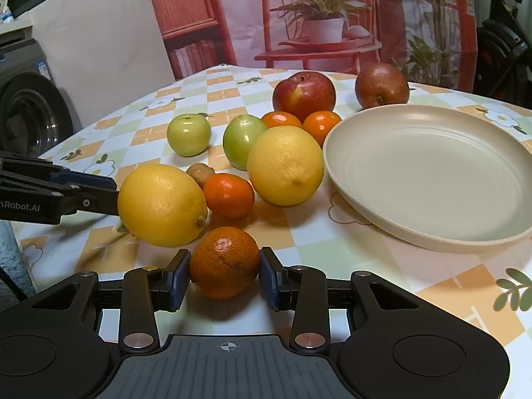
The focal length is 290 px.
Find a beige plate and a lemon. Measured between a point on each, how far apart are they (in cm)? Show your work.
Beige plate: at (440, 179), depth ≈ 18.4 cm
Lemon: at (161, 203), depth ≈ 17.3 cm
Offset across the image ≈ 20.9 cm
Depth offset = 18.4 - 17.3 = 1.1 cm
Distance = √(offset across the image² + depth offset²) = √(20.9² + 1.1²) = 20.9 cm
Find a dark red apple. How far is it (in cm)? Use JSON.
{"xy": [380, 84], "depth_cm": 26.7}
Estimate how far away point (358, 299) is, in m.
0.074
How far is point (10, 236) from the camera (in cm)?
27.8
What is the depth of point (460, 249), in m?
0.117
